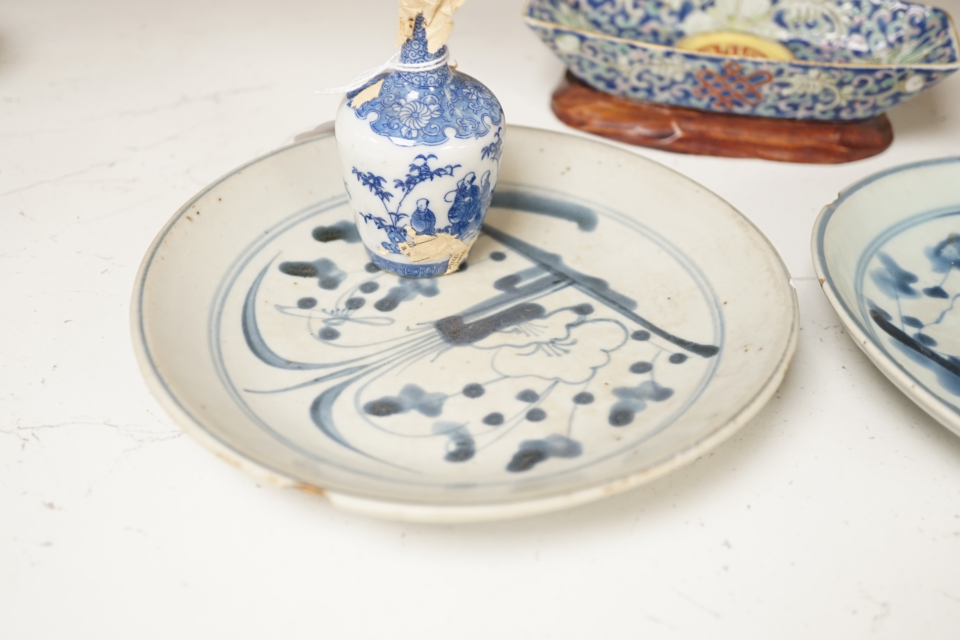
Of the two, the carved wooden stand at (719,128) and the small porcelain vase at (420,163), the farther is the carved wooden stand.
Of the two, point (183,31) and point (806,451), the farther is point (183,31).
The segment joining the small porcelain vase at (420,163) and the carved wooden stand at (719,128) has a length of 21 centimeters.
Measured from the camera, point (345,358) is 51 centimeters away.
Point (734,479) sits 48 centimeters from the camera.
